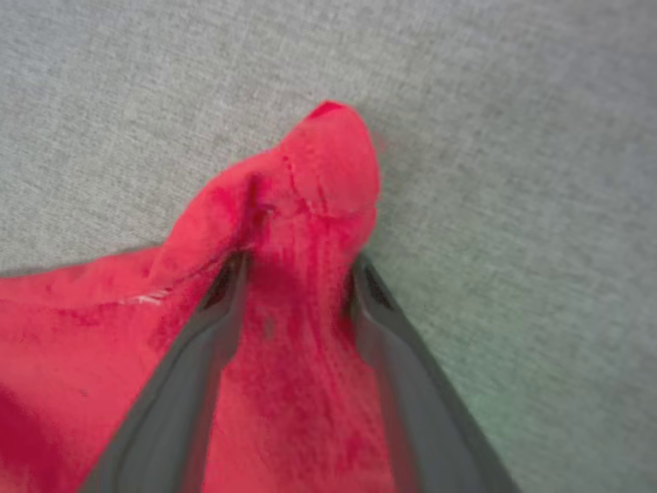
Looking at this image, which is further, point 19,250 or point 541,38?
point 19,250

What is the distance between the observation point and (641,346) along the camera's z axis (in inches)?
3.55

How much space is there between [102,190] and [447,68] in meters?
0.106

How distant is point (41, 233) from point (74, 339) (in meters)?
0.039

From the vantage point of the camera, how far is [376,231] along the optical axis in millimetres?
92

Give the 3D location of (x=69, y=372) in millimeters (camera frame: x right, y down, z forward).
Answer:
(-92, 45, 108)

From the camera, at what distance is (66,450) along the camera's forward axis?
114 mm

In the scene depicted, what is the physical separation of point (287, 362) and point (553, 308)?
7.3cm

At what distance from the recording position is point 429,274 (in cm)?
9.2

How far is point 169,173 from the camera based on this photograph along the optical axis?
96 mm

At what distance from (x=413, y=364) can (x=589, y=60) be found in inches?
3.30

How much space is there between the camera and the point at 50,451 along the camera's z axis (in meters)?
0.114

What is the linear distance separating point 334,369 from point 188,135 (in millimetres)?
81

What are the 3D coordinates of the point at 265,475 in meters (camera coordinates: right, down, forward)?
(-0.020, 0.074, 0.106)

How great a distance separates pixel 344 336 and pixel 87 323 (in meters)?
0.087

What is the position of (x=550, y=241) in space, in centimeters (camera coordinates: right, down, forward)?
(5.5, -0.1, 8.9)

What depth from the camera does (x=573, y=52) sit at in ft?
0.276

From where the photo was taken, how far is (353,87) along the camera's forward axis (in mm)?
89

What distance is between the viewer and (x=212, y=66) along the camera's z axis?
9.1cm
